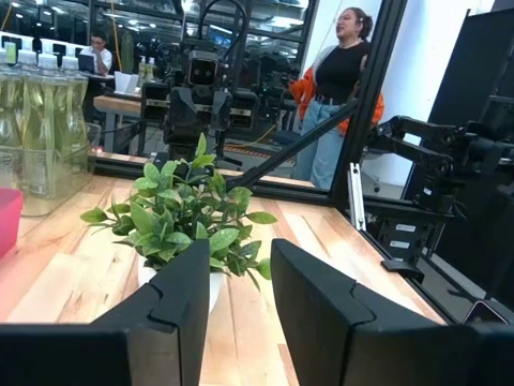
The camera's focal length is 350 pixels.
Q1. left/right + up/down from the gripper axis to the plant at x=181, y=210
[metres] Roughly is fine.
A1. left 0.04 m and down 0.06 m

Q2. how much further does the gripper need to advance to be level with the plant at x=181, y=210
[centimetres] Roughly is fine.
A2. 18 cm

